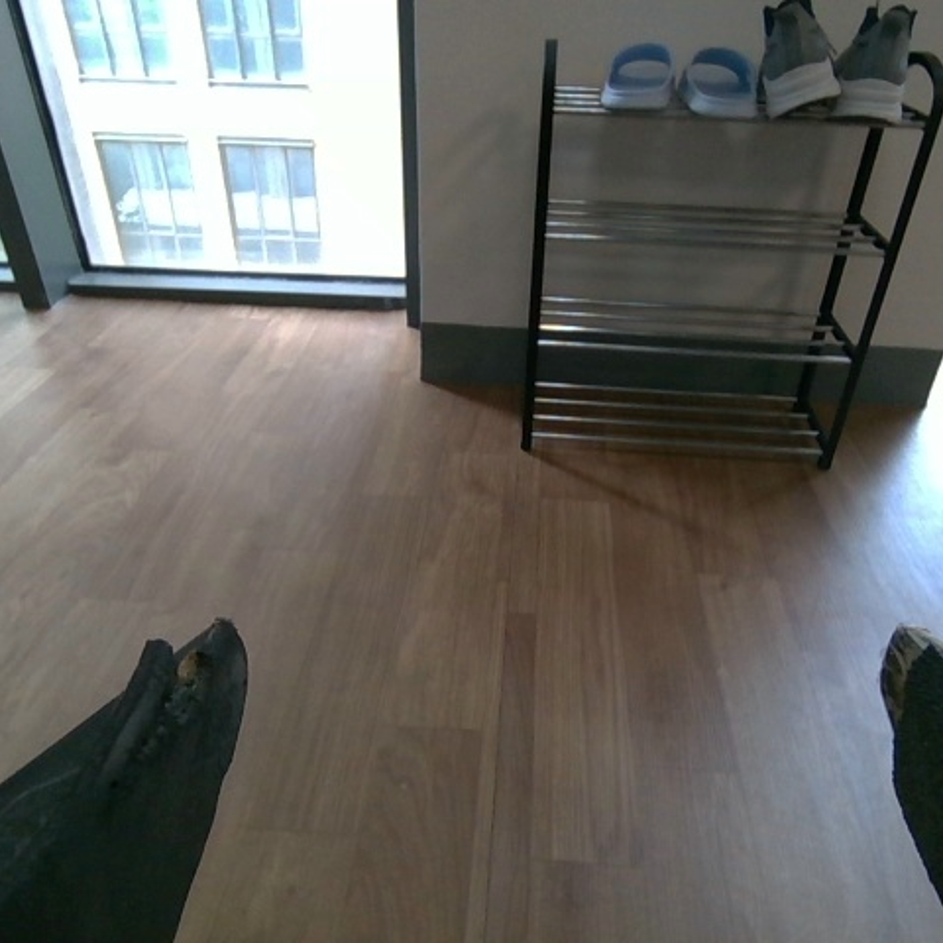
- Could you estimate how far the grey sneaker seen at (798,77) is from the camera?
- ~87.4 centimetres
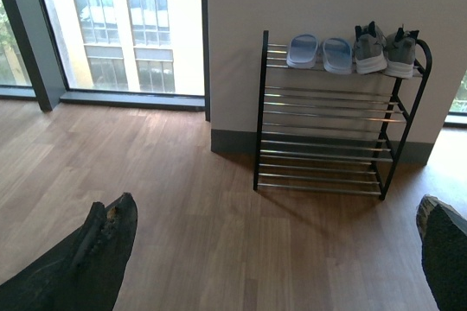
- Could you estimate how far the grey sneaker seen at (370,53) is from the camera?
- ~93.4 centimetres
